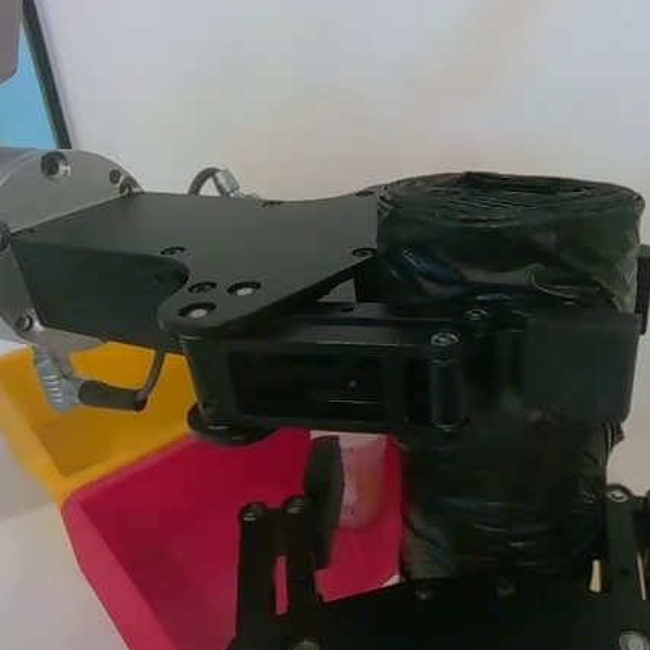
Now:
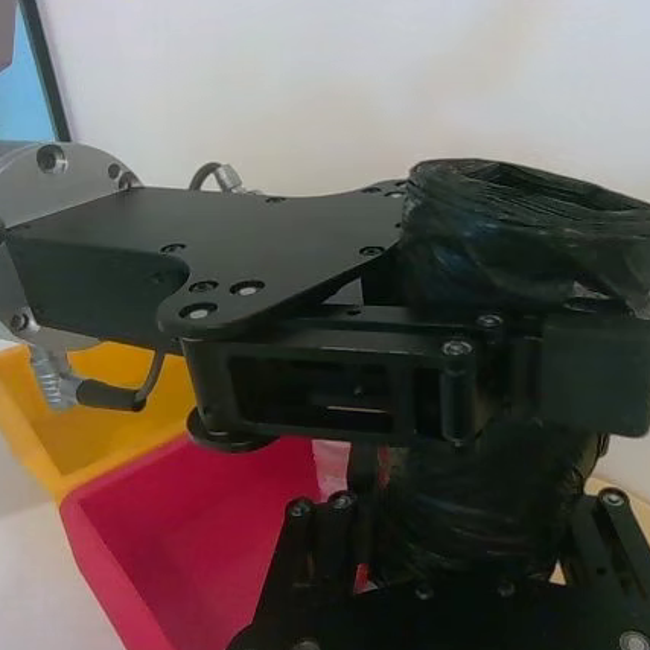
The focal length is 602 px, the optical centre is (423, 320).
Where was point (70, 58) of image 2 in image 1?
[70, 62]
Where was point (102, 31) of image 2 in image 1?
[102, 35]
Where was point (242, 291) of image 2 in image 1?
[239, 291]
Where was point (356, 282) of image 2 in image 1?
[350, 282]
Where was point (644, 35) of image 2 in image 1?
[639, 37]
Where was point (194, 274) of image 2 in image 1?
[193, 276]
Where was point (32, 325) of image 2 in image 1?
[37, 326]
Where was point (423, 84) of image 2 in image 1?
[421, 86]
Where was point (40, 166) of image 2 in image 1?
[43, 172]
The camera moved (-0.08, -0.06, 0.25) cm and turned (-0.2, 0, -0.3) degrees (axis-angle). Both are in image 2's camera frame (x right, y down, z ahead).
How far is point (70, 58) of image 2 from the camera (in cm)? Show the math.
Match in image 1: (70, 62)
Lens distortion: small
With the camera's turn undone = (70, 62) rotated by (0.2, 0, 0.3) degrees = (71, 58)
Parallax in x = 71 - 70 = 1 px, too small to triangulate
Estimated depth: about 76.2 cm
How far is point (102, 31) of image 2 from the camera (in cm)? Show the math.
Match in image 1: (102, 35)
Lens distortion: small
With the camera's turn undone = (102, 35) rotated by (0.2, 0, 0.3) degrees = (103, 31)
Parallax in x = 103 - 102 = 1 px, too small to triangulate
Estimated depth: about 66.5 cm
